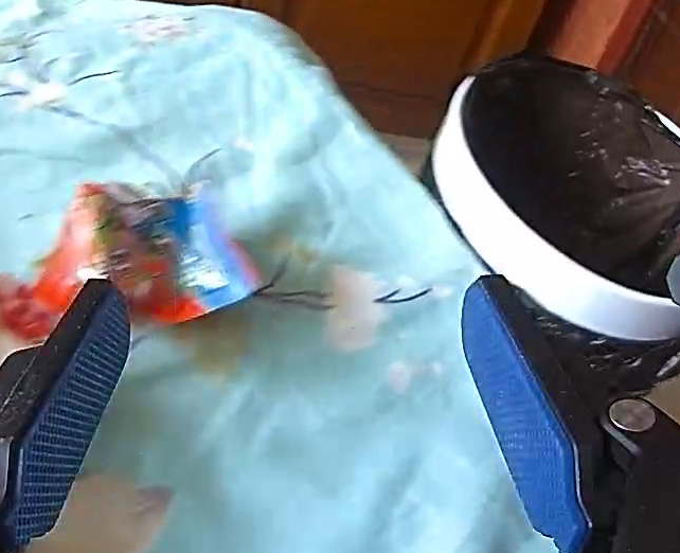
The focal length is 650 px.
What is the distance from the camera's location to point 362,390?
0.259 m

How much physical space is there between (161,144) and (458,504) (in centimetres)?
21.7

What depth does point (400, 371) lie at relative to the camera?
27.0 centimetres

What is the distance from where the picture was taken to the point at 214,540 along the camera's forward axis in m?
0.205

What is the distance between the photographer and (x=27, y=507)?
7.3cm

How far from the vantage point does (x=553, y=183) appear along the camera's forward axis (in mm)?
460

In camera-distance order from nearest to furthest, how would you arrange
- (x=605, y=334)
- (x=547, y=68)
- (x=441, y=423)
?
(x=441, y=423)
(x=605, y=334)
(x=547, y=68)

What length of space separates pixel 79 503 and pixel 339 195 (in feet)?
0.636

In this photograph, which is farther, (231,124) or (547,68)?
(547,68)

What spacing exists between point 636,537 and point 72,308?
0.294 ft

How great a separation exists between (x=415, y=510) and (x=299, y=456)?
47mm

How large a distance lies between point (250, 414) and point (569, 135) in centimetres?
31.2

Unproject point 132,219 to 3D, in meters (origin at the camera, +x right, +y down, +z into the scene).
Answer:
(-0.075, -0.019, 0.228)

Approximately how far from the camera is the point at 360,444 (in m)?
0.243

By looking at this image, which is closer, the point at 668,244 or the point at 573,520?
the point at 573,520

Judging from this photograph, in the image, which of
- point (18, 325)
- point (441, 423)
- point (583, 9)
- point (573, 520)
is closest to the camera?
point (573, 520)

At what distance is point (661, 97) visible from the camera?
758mm

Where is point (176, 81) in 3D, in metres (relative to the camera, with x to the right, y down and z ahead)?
(-0.092, -0.108, 0.349)

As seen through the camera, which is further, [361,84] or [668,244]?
[361,84]

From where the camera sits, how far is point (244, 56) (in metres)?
0.379

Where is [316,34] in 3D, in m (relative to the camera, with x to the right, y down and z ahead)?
(-0.034, -0.361, 0.933)

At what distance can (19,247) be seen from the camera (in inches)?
9.91

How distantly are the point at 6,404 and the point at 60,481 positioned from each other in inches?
0.57
